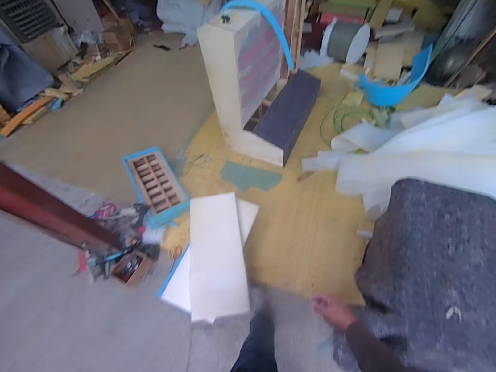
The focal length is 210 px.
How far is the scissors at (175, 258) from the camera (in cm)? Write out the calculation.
Edges: (182, 247), (171, 269)
True size across the view ≈ 18.2 cm
Size in the image = √((182 - 171)² + (269 - 247)²) = 25 px
Distance = focal length × true size / size in the image = 210 × 18.2 / 25 = 152.9 cm
